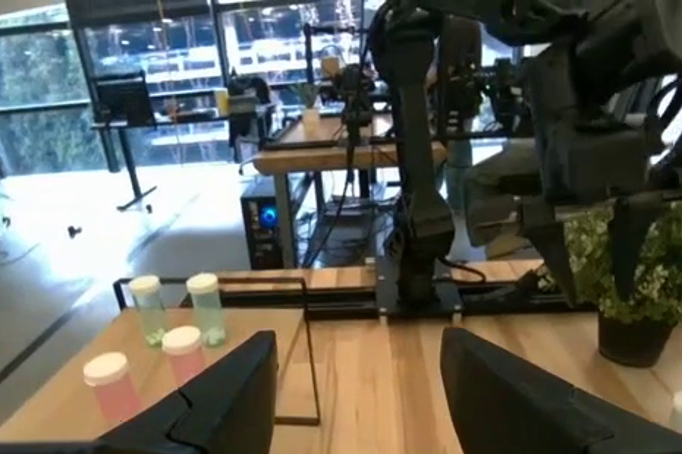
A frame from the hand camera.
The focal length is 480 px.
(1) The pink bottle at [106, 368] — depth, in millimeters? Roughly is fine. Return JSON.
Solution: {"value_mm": 302}
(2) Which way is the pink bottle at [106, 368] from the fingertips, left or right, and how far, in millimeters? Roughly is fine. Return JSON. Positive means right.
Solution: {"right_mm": -143}
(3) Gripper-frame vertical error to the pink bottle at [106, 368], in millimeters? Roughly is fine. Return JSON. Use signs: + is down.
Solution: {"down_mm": 108}
